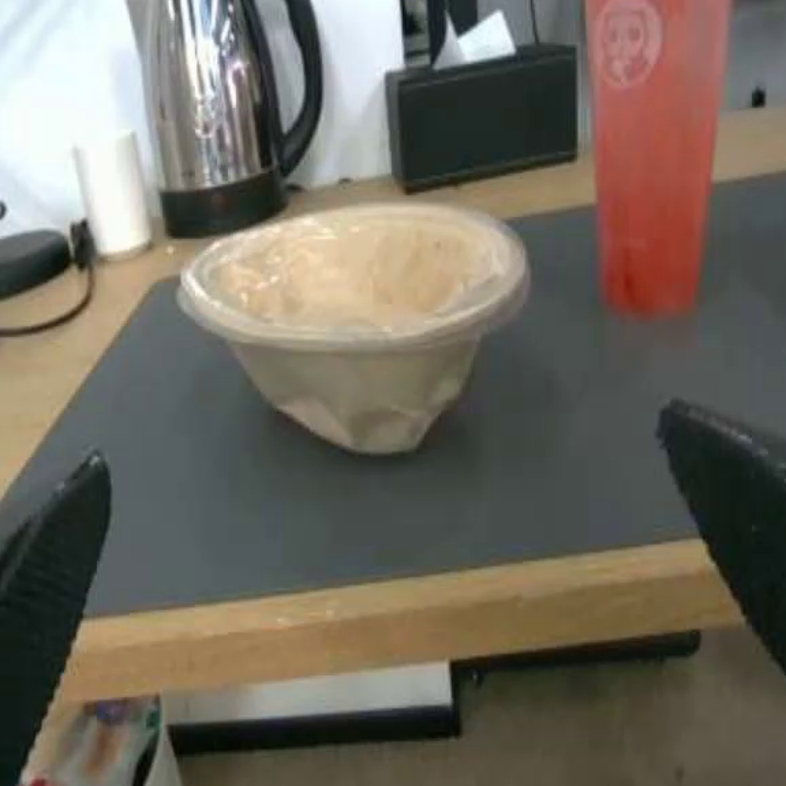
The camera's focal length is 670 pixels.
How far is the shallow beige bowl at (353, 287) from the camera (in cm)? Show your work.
Physical size: about 14.1 cm
Edge pixels: (272, 403), (412, 203)
Apparent size = sqrt((412 - 272)^2 + (403 - 203)^2) = 244 px
Distance = focal length * physical size / apparent size = 670 * 14.1 / 244 = 38.7 cm
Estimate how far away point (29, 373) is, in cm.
50.3
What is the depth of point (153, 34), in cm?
74.3
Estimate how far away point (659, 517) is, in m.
0.276
